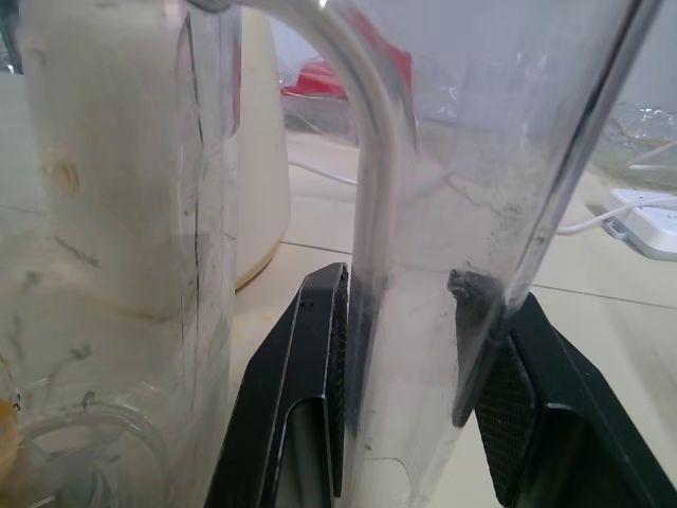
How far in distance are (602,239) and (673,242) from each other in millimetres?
51

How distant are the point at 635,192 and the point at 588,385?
399 mm

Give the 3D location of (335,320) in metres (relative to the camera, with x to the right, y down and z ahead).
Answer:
(0.000, 0.011, 0.072)

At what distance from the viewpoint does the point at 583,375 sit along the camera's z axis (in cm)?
6.4

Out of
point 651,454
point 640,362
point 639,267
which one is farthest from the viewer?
point 639,267

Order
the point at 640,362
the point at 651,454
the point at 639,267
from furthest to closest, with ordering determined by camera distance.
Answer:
the point at 639,267 → the point at 640,362 → the point at 651,454

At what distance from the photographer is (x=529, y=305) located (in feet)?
0.243

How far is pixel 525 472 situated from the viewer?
0.064m

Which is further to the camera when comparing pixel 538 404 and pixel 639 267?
pixel 639 267

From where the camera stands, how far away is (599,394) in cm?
6.2

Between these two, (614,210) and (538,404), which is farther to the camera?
(614,210)

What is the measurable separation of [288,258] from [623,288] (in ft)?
0.762

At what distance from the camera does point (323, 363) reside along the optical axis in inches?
2.53

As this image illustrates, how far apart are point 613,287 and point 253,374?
30.1cm

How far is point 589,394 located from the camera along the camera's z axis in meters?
0.062

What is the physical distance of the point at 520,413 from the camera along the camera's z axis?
6.3cm

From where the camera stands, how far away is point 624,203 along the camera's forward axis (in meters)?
0.362

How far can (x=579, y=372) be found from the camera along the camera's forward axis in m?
0.064

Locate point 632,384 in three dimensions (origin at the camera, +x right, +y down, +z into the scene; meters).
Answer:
(0.153, 0.066, 0.210)

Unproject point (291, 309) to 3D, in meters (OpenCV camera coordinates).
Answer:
(-0.008, 0.010, 0.074)

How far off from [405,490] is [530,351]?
0.152 ft

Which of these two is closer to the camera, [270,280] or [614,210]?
[270,280]
